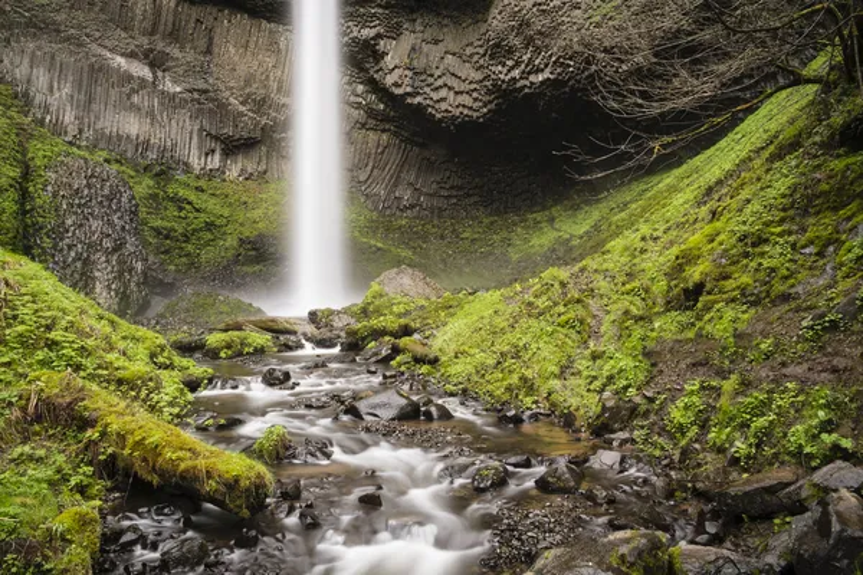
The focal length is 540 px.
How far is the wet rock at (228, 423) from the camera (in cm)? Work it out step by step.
Opposite edges: (215, 425), (244, 421)
Real size ~ 37.5 cm
Size in the image = sqrt((244 - 215)**2 + (425 - 421)**2) = 29 px
Depth = focal length * real size / size in the image = 540 * 37.5 / 29 = 698.3 cm
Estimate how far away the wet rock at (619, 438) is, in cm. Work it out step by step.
Opposite edges: (604, 442), (631, 435)
Real size ~ 30.6 cm
Size in the image = sqrt((631 - 604)**2 + (442 - 435)**2) = 28 px
Depth = focal length * real size / size in the image = 540 * 30.6 / 28 = 590.1 cm
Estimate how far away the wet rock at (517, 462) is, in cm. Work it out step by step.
Opposite edges: (503, 461), (532, 461)
Real size ~ 30.4 cm
Size in the image = 532 - 503 = 29 px
Depth = focal length * real size / size in the image = 540 * 30.4 / 29 = 566.1 cm
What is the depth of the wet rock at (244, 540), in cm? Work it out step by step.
Opposite edges: (234, 539), (259, 539)
Real size ~ 19.5 cm
Size in the image = 259 - 234 = 25 px
Depth = focal length * real size / size in the image = 540 * 19.5 / 25 = 421.2 cm
